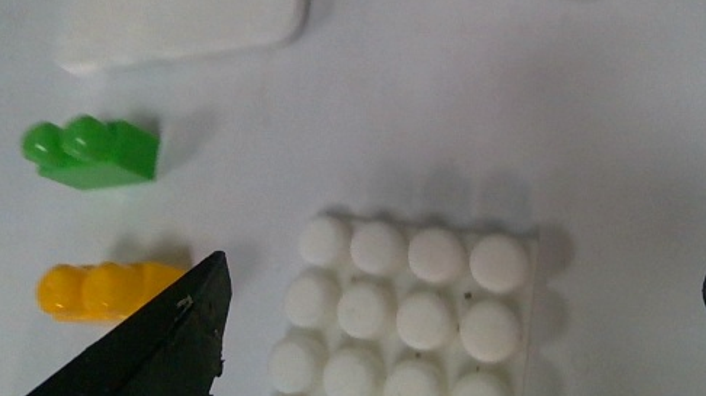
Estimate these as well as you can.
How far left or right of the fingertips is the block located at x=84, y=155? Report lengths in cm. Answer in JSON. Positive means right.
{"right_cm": -20.7}

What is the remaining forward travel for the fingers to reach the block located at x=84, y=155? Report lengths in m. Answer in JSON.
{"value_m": 0.224}

